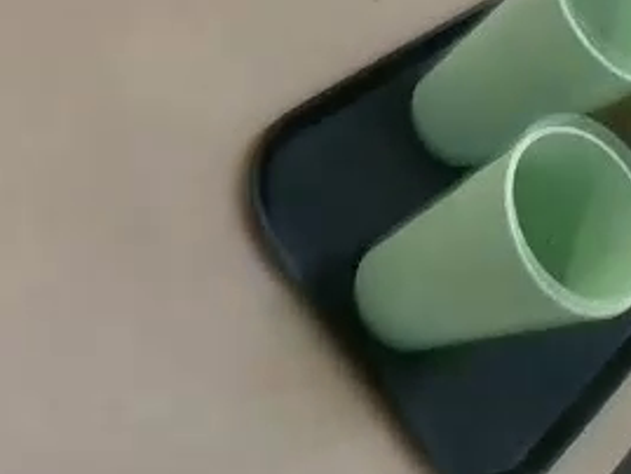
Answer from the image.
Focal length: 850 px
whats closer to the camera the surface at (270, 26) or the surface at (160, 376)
The surface at (160, 376)
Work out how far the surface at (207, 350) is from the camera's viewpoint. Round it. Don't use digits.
Forty-three centimetres
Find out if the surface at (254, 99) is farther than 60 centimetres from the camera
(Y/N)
N
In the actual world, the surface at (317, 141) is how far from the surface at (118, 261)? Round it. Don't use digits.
Thirteen centimetres
